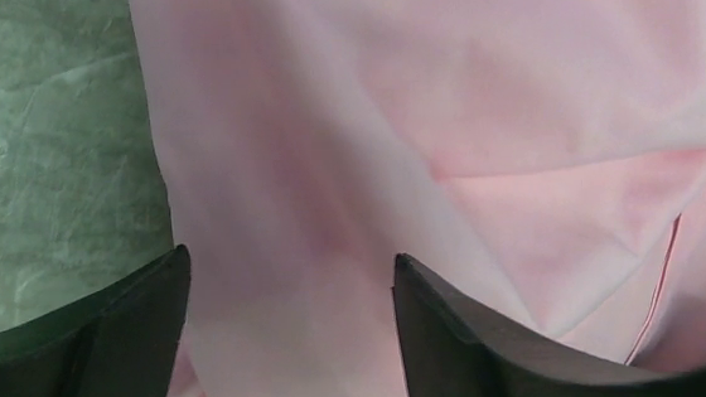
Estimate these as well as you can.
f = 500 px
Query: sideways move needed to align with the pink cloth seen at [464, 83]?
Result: 6.4 cm to the right
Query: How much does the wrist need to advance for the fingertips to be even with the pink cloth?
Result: Approximately 7.4 cm
